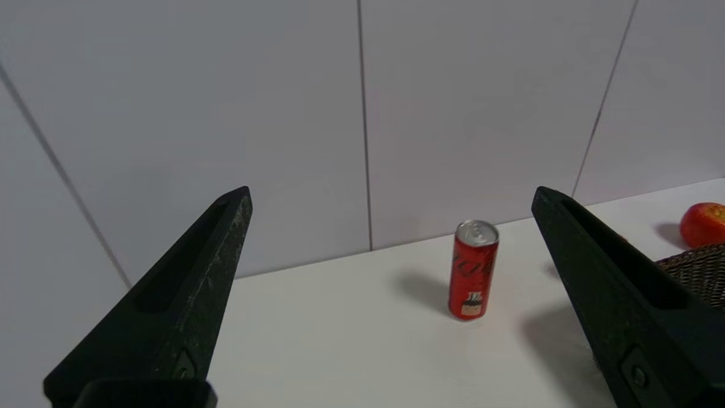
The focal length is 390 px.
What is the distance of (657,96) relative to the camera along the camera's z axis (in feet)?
2.125

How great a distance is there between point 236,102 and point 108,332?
0.467m

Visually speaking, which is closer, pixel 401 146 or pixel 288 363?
pixel 288 363

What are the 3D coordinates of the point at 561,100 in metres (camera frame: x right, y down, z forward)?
(0.316, -0.164, 0.612)

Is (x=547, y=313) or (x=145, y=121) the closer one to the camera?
(x=145, y=121)

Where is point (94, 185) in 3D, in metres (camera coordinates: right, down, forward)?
(-0.358, -0.024, 0.505)

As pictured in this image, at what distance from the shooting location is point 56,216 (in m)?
0.503

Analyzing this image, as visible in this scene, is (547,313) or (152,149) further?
(547,313)

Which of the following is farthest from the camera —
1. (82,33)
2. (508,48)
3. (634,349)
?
(508,48)

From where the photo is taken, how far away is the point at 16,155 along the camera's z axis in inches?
18.14

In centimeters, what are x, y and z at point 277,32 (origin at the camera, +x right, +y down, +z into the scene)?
(-10.2, -20.6, 45.8)

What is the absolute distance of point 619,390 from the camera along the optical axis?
8.4cm

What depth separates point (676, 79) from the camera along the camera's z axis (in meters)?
0.635

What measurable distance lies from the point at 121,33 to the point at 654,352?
521mm

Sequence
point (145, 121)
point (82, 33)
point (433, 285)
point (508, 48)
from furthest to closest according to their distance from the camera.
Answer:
1. point (433, 285)
2. point (508, 48)
3. point (145, 121)
4. point (82, 33)

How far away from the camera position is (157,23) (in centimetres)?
42.3

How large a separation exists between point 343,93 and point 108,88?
11.21 inches

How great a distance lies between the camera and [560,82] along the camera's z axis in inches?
23.34

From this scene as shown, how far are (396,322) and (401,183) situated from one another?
221 mm

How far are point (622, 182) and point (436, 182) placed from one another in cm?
38.9

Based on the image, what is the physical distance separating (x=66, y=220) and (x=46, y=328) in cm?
15.1

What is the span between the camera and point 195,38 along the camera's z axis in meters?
0.440

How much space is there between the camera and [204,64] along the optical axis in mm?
459
